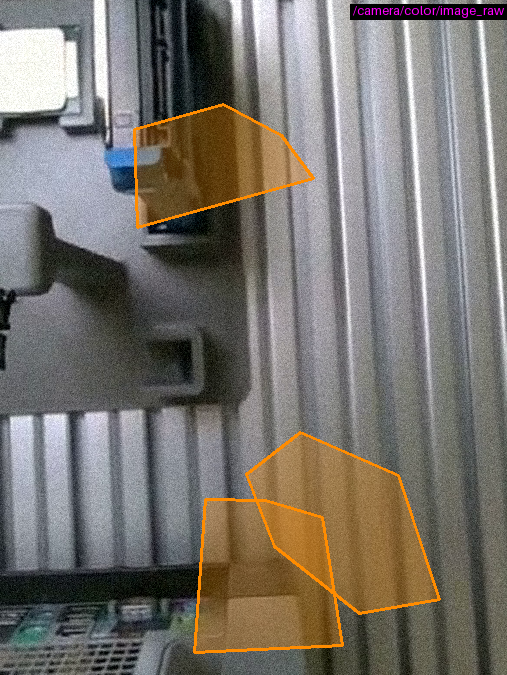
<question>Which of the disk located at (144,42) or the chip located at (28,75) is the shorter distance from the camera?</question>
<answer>the disk</answer>
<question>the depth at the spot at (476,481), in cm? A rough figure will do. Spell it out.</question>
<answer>thirty-six centimetres</answer>
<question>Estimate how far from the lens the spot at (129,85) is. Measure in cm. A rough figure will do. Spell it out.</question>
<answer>twenty centimetres</answer>
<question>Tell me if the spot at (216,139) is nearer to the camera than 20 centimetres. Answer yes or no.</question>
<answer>no</answer>
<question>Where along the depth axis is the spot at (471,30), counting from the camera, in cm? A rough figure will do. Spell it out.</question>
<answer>thirty-five centimetres</answer>
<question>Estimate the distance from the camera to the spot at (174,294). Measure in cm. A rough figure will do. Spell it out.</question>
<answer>thirty-five centimetres</answer>
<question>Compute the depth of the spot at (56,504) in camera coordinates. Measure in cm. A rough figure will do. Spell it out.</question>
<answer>thirty-six centimetres</answer>
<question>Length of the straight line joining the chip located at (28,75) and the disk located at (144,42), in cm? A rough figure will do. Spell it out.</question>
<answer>sixteen centimetres</answer>
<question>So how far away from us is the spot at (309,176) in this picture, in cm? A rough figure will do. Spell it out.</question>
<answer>thirty-five centimetres</answer>
